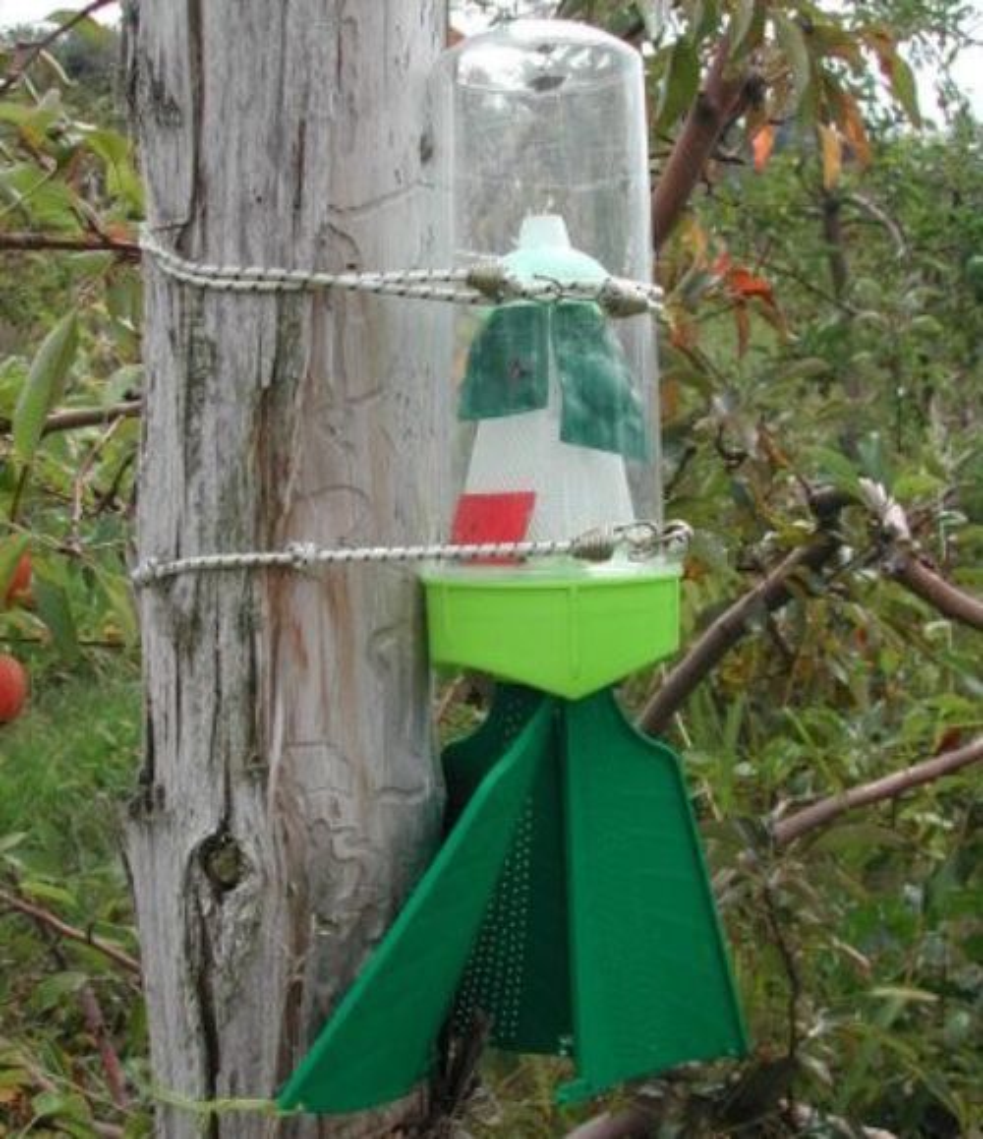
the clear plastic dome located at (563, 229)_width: 7.3 cm
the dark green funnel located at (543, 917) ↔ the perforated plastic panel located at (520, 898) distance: 1.1 cm
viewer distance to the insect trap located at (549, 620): 94.0 cm
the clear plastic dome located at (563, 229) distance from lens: 99.5 cm
